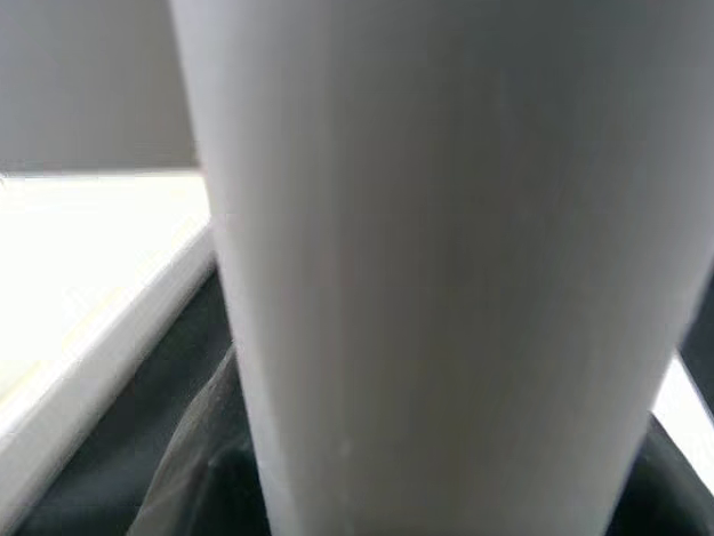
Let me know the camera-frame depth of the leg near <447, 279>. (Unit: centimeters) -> 4.7
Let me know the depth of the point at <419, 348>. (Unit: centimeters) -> 5.0
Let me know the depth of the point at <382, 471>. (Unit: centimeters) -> 5.8
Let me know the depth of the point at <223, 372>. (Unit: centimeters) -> 6.9
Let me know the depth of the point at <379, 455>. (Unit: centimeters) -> 5.7
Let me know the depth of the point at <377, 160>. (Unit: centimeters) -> 4.4
